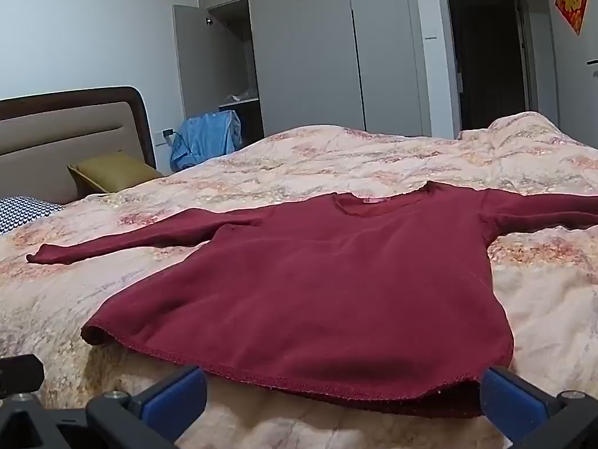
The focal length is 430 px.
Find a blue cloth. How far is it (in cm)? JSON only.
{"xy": [212, 134], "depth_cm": 281.2}
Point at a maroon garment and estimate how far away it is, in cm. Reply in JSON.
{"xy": [333, 296], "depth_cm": 37.4}
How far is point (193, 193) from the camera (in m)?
1.087
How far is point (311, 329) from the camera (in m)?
0.333
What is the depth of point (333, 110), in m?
3.043
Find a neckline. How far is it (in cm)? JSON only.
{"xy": [353, 205], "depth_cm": 72.6}
